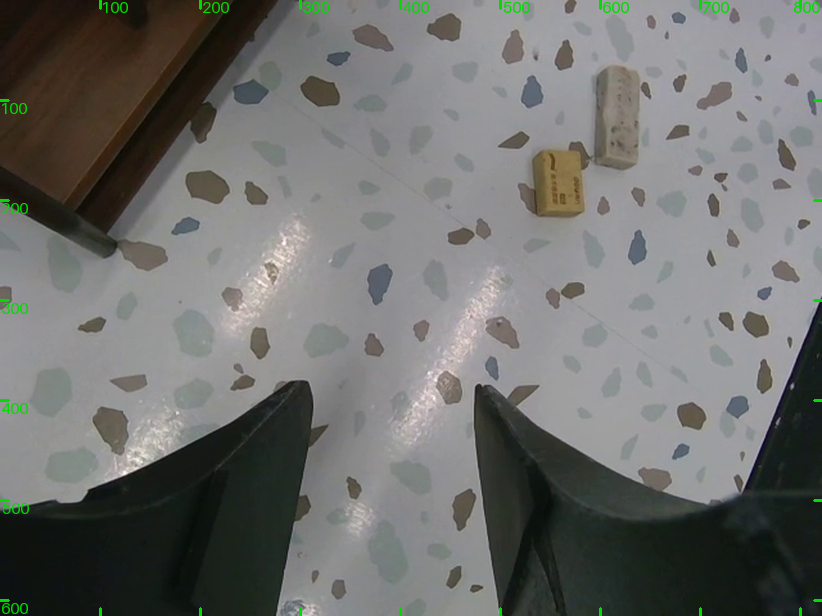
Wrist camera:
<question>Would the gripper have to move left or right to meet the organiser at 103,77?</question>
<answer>Left</answer>
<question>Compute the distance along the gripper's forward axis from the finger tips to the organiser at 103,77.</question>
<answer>0.099m</answer>
